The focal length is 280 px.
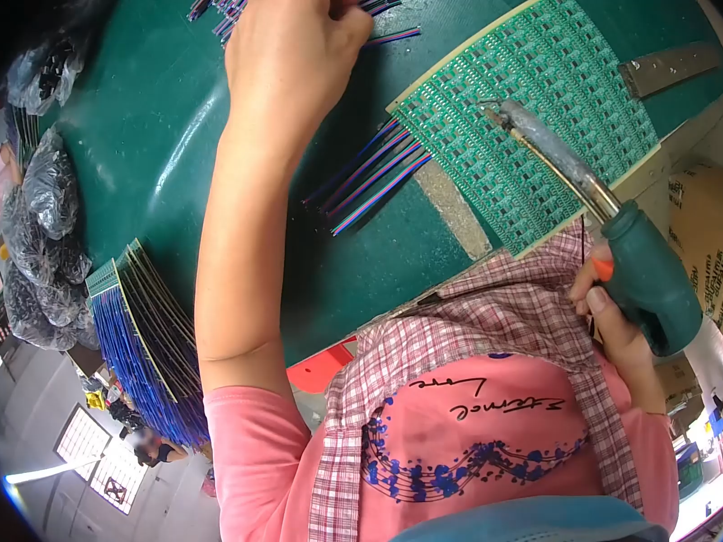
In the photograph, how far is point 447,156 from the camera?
189 mm

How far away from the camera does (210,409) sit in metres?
0.190

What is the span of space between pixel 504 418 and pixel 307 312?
22.5 centimetres

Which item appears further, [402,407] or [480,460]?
[402,407]

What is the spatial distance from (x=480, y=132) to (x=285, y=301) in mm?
254

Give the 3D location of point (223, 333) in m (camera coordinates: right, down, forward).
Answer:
(-0.110, 0.049, 0.195)

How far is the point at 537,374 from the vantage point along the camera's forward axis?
166 mm

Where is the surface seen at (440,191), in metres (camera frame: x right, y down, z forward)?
(0.061, -0.063, 0.206)

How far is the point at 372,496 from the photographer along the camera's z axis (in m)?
0.140

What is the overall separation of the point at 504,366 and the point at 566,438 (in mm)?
78

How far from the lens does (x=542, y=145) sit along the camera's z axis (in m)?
0.109

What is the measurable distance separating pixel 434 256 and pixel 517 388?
0.429ft

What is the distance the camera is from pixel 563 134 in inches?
5.92

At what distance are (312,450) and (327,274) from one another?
164mm

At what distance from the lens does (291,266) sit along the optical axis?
0.275 meters

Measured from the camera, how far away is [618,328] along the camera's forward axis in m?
0.123

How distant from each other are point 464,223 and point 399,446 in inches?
7.06

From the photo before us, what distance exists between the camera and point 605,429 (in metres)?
0.108

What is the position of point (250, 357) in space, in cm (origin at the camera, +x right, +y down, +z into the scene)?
(-10.0, 7.6, 22.4)
